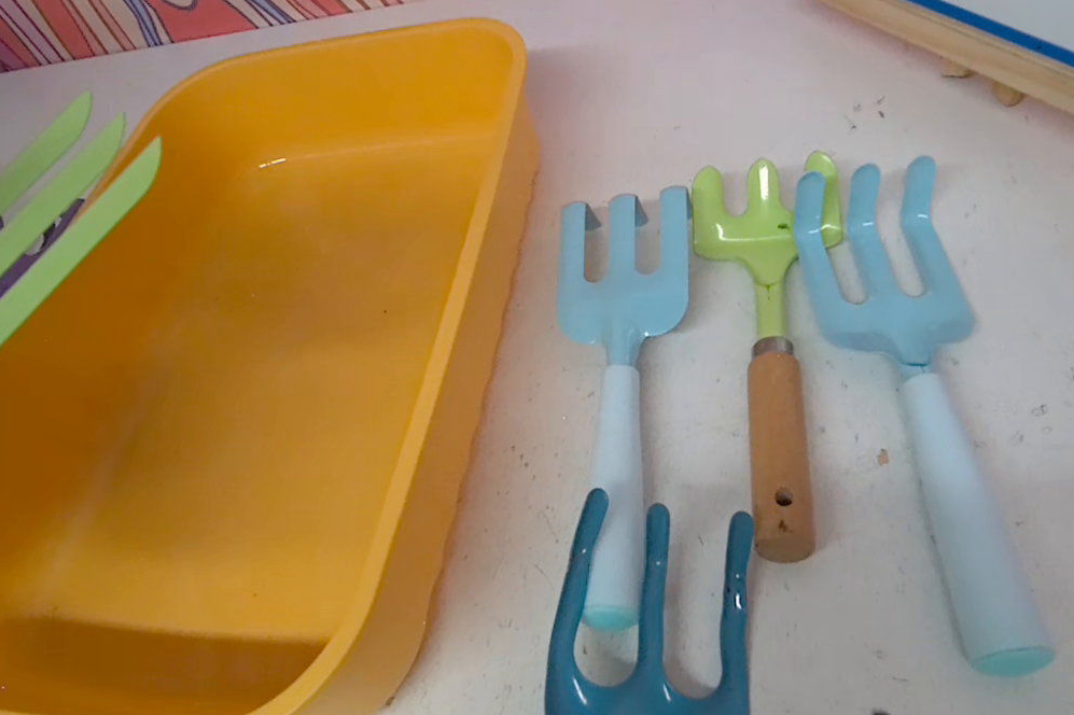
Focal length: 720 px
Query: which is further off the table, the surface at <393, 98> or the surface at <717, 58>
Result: The one that's higher is the surface at <393, 98>.
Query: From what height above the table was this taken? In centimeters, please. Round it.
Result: The camera is 28cm above the table.
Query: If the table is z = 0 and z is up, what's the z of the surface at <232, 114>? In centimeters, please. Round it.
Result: Relative to the table, the height of the surface at <232, 114> is 5cm.
